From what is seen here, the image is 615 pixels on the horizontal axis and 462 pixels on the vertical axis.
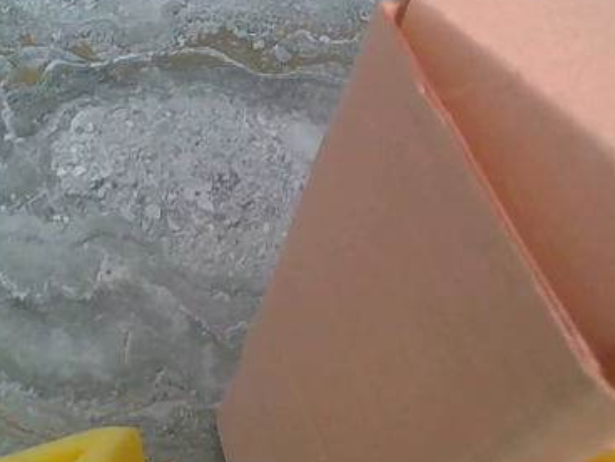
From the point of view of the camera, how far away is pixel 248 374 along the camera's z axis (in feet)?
0.370

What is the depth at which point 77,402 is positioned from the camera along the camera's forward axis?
0.427 ft

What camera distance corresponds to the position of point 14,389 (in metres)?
0.127

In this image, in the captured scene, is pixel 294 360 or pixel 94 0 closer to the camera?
pixel 294 360

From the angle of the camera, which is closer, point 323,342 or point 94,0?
point 323,342

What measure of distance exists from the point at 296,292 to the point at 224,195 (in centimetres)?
7.4

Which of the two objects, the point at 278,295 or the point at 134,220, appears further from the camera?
the point at 134,220

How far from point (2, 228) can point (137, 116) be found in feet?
0.141

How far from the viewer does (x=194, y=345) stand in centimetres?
14.4

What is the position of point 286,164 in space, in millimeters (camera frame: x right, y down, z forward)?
(-6, -17, 173)

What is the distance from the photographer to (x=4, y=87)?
0.152m

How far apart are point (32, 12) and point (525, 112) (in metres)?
0.145

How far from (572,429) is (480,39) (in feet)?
0.114

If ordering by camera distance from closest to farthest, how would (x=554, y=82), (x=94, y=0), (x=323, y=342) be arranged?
(x=554, y=82) → (x=323, y=342) → (x=94, y=0)

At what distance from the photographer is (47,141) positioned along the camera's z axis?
150 millimetres

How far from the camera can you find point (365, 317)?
0.252 feet

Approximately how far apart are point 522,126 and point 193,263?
10.7 centimetres

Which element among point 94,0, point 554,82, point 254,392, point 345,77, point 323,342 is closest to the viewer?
point 554,82

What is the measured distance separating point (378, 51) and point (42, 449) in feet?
0.207

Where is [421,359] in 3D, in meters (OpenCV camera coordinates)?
(0.012, 0.013, 0.068)

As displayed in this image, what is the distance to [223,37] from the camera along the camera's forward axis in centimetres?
18.3

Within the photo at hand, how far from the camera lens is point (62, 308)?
0.447 ft

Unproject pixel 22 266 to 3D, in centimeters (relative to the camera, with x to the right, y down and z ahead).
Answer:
(-5.9, 0.7, 13.7)
